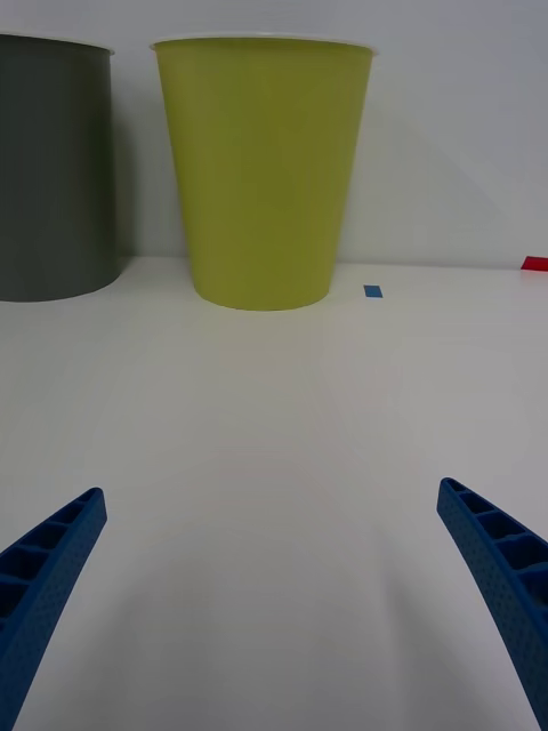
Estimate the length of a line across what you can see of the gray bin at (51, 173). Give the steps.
True span ≈ 23.0 cm
Edges: (65, 41), (65, 297)
Apparent span = 297 − 41 = 256 px
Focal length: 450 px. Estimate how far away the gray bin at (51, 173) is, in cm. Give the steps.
Distance from the camera = focal length × true span ÷ apparent span = 450 × 23.0 ÷ 256 = 40.4 cm
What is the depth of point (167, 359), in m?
0.369
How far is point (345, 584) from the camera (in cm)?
20.0
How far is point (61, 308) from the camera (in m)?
0.451
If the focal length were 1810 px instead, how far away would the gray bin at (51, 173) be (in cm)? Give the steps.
Distance from the camera = focal length × true span ÷ apparent span = 1810 × 23.0 ÷ 256 = 162.6 cm
